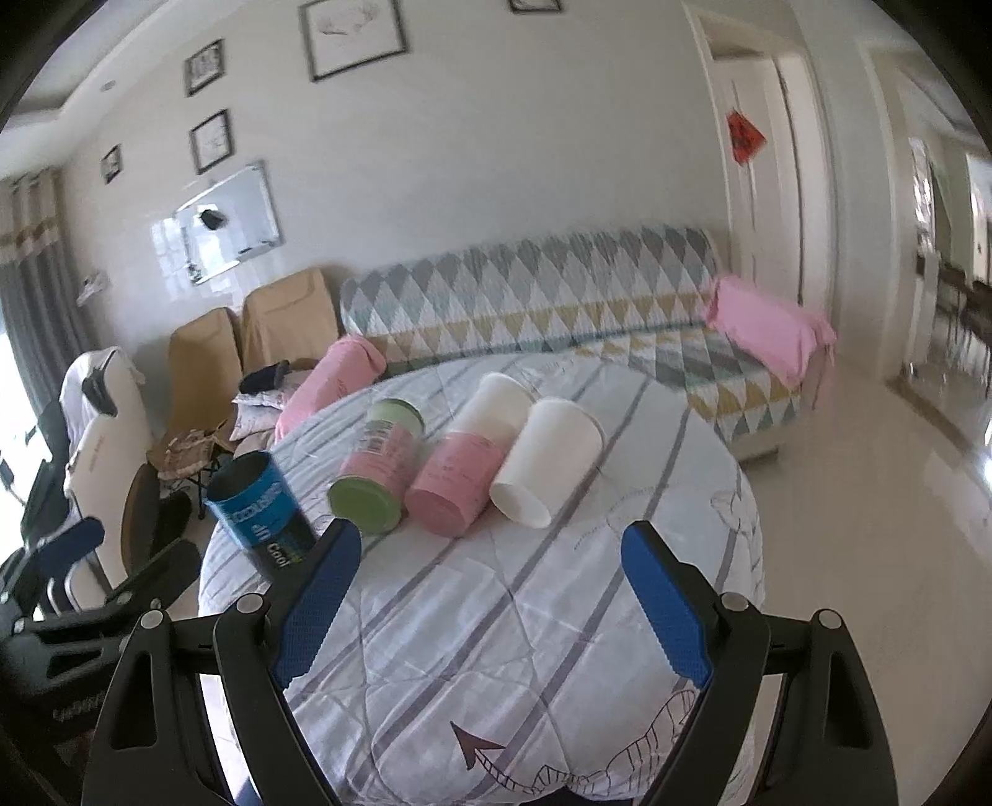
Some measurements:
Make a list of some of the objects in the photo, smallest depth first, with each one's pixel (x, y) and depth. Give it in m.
1. blue and black can: [249, 495]; 0.216 m
2. pink cylindrical container: [451, 490]; 0.275 m
3. white paper cup: [559, 443]; 0.282 m
4. white paper cup: [500, 408]; 0.347 m
5. pink bolster pillow: [351, 364]; 1.235 m
6. patterned sofa: [638, 299]; 1.368 m
7. brown chair: [293, 318]; 1.454 m
8. brown chair: [204, 360]; 1.512 m

